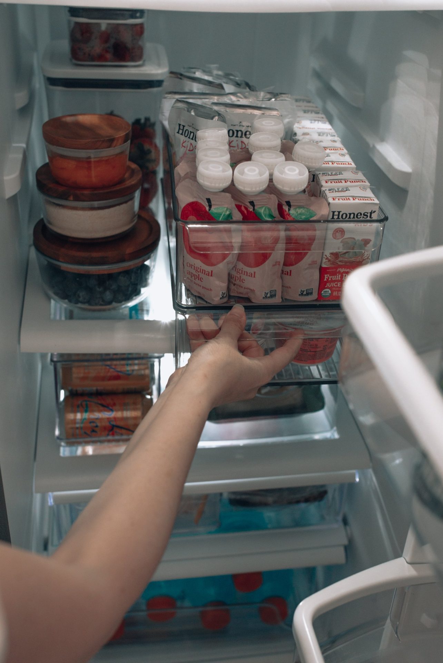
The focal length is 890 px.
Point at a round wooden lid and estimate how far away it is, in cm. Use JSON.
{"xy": [101, 248], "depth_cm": 97.2}
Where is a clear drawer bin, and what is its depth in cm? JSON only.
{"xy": [263, 255], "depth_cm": 90.4}
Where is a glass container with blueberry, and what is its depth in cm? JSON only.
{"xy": [97, 266], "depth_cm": 96.4}
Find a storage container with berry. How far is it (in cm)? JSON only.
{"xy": [114, 101], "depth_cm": 112.9}
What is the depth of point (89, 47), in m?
1.097
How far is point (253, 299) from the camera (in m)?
0.929
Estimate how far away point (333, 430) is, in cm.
116.4
